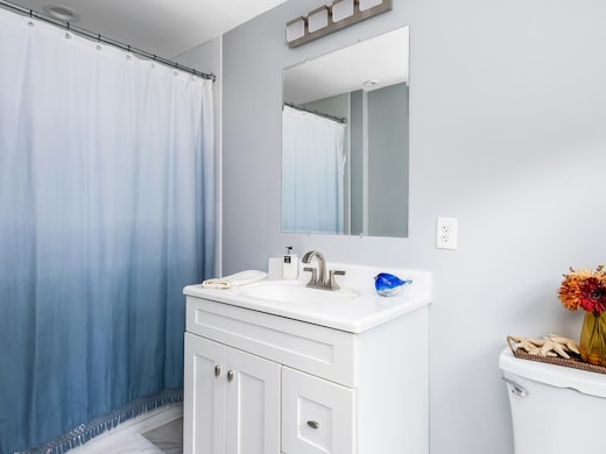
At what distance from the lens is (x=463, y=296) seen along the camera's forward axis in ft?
4.33

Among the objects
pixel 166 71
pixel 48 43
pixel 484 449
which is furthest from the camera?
pixel 166 71

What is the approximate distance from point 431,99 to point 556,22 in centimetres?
43

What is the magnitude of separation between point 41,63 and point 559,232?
205 cm

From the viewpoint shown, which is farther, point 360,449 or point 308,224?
point 308,224

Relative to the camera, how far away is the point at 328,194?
1.74 m

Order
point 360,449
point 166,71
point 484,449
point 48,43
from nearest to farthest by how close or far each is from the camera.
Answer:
point 360,449 → point 484,449 → point 48,43 → point 166,71

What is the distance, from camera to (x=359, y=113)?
5.22ft

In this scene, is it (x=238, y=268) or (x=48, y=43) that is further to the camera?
(x=238, y=268)

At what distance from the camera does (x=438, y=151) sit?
1362 mm

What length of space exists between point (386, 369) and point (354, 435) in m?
0.22

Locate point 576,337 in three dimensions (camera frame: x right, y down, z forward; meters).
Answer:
(0.84, 0.34, 1.11)

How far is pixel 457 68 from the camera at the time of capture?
4.29 feet

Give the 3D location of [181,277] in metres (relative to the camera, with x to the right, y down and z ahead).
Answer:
(-0.68, 0.28, 2.07)

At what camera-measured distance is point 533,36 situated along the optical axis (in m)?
1.16

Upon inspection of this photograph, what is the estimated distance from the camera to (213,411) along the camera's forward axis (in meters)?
1.45

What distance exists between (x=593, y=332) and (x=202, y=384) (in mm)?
1361

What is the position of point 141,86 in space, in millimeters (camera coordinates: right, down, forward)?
(-825, -719, 1888)

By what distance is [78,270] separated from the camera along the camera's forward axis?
5.45 ft

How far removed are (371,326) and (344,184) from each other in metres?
0.77

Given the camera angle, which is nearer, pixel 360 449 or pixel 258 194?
pixel 360 449

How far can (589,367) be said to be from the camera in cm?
96

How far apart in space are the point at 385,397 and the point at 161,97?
5.86ft
